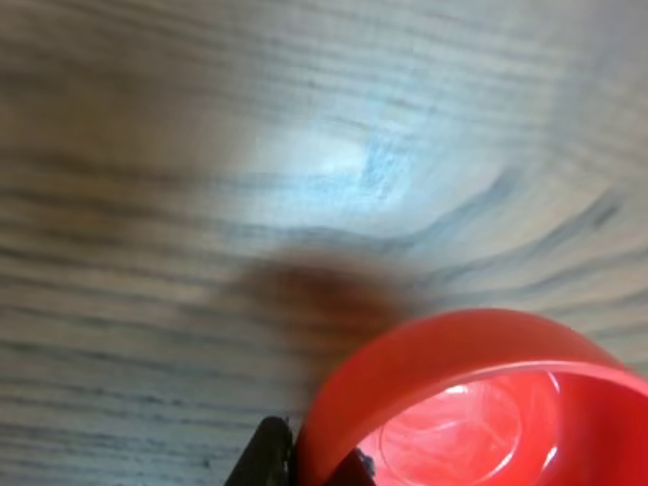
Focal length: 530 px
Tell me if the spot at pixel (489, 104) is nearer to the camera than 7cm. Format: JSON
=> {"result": false}
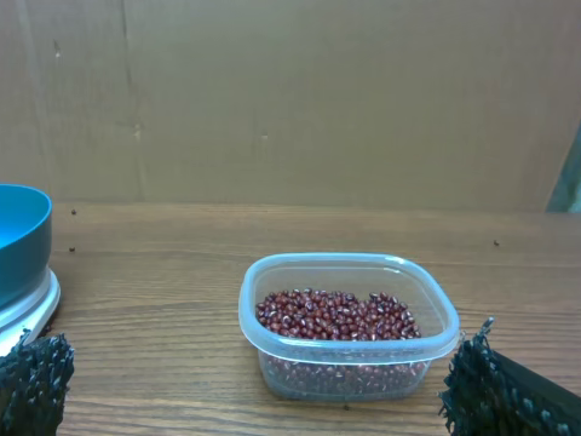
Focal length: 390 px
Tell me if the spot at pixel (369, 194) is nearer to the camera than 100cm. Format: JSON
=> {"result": true}
